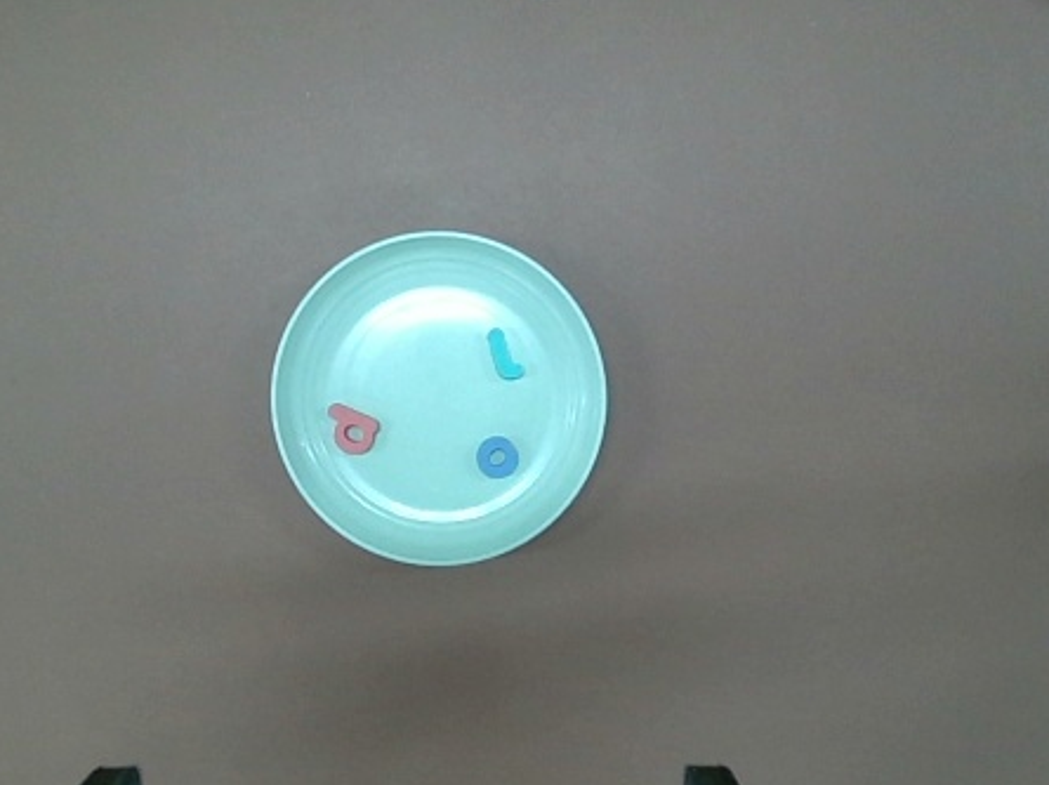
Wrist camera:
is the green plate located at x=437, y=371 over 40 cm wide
no
